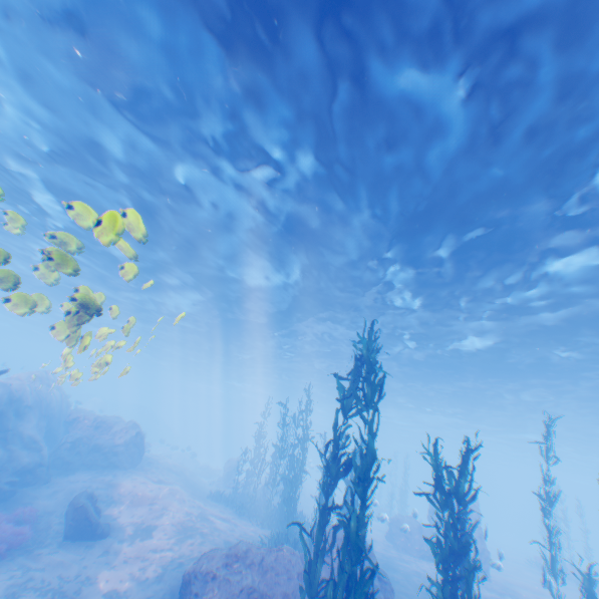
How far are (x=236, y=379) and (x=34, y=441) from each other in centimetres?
3293

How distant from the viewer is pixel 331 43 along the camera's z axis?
7966mm

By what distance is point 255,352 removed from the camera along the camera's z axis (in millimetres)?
33406

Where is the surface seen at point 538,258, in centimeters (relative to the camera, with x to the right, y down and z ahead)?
(942, -162, 1289)

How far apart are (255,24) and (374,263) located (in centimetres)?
1012

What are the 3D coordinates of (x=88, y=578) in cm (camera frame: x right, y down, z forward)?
(-728, 963, 1075)

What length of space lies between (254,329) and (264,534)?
1488 centimetres

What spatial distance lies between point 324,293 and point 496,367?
47.5 ft

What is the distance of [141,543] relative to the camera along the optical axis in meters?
12.8

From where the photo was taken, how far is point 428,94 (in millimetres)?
8526

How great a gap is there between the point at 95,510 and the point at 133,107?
1656cm

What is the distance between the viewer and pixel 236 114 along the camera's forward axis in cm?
1013

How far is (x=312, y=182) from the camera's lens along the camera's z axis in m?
11.9

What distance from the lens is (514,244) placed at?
41.0ft

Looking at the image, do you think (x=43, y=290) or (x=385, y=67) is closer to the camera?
(x=385, y=67)

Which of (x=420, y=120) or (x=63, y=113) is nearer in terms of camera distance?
(x=420, y=120)

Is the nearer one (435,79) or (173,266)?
(435,79)

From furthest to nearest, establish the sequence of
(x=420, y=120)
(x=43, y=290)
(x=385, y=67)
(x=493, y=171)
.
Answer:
(x=43, y=290) > (x=493, y=171) > (x=420, y=120) > (x=385, y=67)

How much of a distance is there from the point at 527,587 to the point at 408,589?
12.1m

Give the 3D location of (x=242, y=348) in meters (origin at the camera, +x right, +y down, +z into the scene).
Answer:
(-5.97, 5.11, 33.11)

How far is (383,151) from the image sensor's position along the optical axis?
1019cm

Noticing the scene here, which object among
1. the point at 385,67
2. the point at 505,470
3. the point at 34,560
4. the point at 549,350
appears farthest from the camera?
the point at 505,470

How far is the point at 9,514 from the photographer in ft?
42.5
